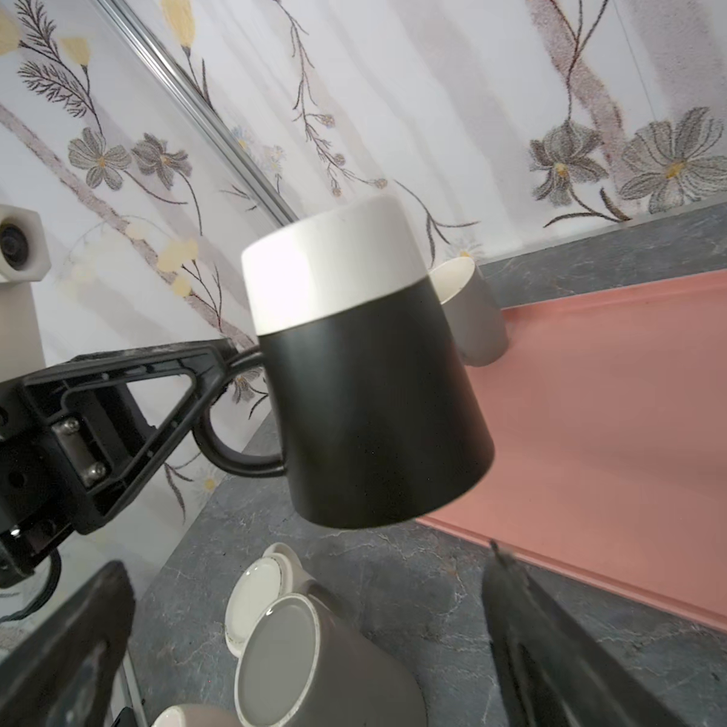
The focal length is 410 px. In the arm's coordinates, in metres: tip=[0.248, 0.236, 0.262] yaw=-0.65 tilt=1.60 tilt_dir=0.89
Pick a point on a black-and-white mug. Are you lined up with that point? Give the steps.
Black-and-white mug: pixel (363, 377)
Where the gripper would land if lowered vertically: below the image
Offset right in the image ≈ 0.029 m
Offset up in the image ≈ 0.055 m
Image right, in the arm's axes = (cos(yaw), sin(yaw)) = (cos(-0.65), sin(-0.65)) = (0.796, -0.605)
Image up, in the arm's axes = (-sin(yaw), cos(yaw)) = (0.605, 0.796)
Move = offset right × image right + offset up × image up = 0.029 × (0.796, -0.605) + 0.055 × (0.605, 0.796) = (0.056, 0.026) m
New position = tip + move = (0.248, 0.236) + (0.056, 0.026) = (0.304, 0.262) m
Distance to move = √(0.056² + 0.026²) = 0.062 m
Lined up (within 0.02 m)? 0.062 ≥ 0.02, so no
